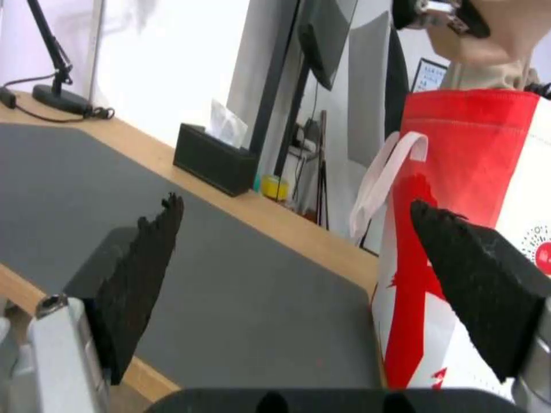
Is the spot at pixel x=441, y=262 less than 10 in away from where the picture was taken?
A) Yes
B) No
A

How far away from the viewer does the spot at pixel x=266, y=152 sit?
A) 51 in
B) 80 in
A

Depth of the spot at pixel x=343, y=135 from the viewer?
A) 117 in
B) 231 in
A

